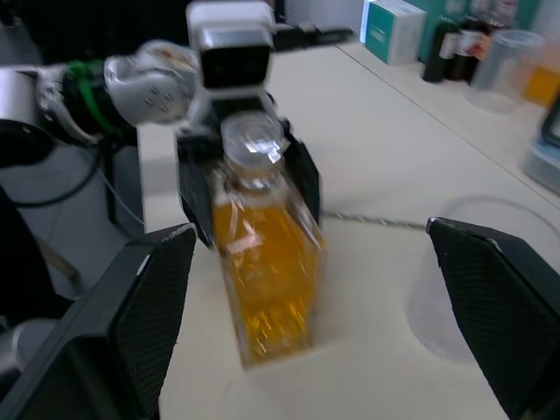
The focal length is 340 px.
Operator: Check which of pixel (453, 258) and pixel (244, 66) is farther from the camera.
Robot: pixel (244, 66)
Operator: Pixel (226, 237) is less than 400 mm from camera, true? Yes or no?
Robot: yes
Operator: distance pixel (244, 66) and pixel (239, 291)
Answer in mm. No need to be exact.
Robot: approximately 122 mm
Operator: Ranking pixel (269, 192) and pixel (360, 62) by distance from the camera, which comes out farther?
Robot: pixel (360, 62)
Operator: Checking: how far is pixel (175, 120) from my camera right now, in mm? No need to be exact.
Robot: approximately 300 mm
Operator: Now find how far pixel (360, 62) is from pixel (175, 120). Answer in mm. No need to be exact.
Robot: approximately 438 mm
